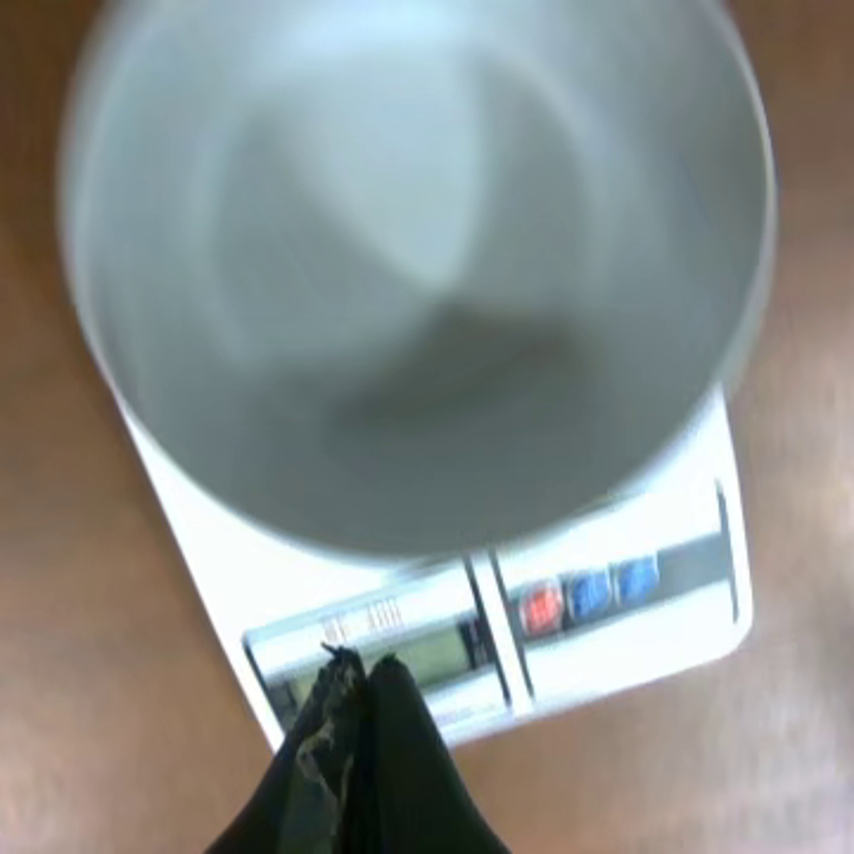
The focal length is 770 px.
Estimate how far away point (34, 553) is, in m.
0.23
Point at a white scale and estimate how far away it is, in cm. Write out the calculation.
Position in the image: (534, 625)
Opposite edges: (194, 582), (746, 562)
Apparent size = √((746 - 194)² + (582 - 562)²) = 552 px
True size ≈ 16.0 cm
Depth = focal length × true size / apparent size = 770 × 16.0 / 552 = 22.3 cm
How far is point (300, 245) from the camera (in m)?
0.17
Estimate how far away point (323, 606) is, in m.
0.22
